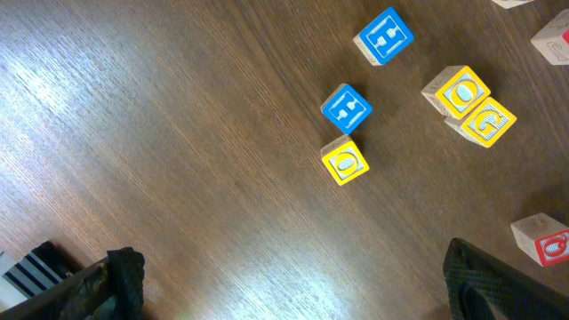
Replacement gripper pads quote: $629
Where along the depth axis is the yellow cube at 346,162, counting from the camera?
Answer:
approx. 0.246 m
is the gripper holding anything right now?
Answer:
No, nothing
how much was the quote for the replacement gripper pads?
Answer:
The quote was $629.
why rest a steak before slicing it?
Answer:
Resting helps the meat hold on to its juices when it's cut.
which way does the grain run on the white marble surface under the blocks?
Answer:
The surface isn't white marble, it's brown with a wood-grain look.
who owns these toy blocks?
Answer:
Can't tell from the photo
